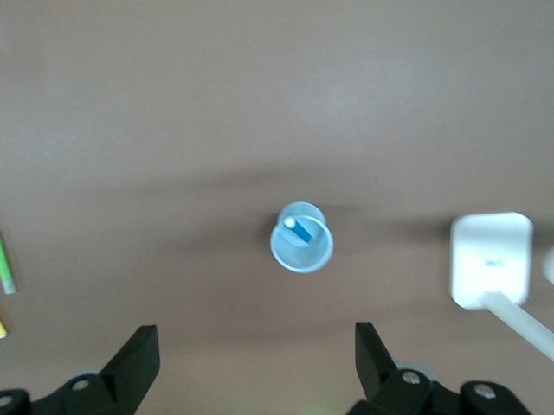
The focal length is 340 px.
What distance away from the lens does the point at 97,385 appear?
10.4cm

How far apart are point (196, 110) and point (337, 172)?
0.256 meters

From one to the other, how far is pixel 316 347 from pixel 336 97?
457 millimetres

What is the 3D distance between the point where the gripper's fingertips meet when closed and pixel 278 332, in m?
0.508

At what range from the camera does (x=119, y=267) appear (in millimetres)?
637

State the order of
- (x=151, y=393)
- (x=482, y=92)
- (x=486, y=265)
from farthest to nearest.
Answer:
(x=151, y=393) > (x=486, y=265) > (x=482, y=92)

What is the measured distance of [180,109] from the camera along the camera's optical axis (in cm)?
56.0

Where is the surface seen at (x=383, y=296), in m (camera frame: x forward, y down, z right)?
(0.605, 0.158, 0.190)

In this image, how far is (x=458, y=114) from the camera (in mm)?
525

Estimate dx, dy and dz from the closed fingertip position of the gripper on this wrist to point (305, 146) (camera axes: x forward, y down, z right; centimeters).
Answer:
(39.3, -16.3, 5.5)

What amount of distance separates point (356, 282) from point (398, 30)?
16.45 inches

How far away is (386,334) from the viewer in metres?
0.622

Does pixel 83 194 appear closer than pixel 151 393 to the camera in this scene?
Yes

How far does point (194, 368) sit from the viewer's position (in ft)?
2.214

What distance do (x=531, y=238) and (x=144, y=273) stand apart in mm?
688

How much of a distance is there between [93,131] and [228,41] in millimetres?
282

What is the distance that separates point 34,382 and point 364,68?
0.913m

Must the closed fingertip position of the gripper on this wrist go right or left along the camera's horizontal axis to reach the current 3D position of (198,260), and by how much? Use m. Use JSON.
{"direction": "left", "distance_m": 0.138}

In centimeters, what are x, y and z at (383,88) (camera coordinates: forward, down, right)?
(52.5, -19.0, 16.4)

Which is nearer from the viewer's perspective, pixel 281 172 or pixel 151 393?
pixel 281 172

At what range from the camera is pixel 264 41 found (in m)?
0.524

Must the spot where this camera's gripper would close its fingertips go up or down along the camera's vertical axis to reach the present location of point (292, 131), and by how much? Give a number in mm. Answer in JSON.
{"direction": "up", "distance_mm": 187}

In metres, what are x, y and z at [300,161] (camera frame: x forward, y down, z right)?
(0.563, -0.080, 0.036)

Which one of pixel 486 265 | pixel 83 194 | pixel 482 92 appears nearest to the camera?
pixel 482 92

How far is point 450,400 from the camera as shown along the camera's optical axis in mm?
100

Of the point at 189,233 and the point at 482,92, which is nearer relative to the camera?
the point at 482,92

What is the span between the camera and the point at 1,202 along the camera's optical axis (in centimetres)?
62.6
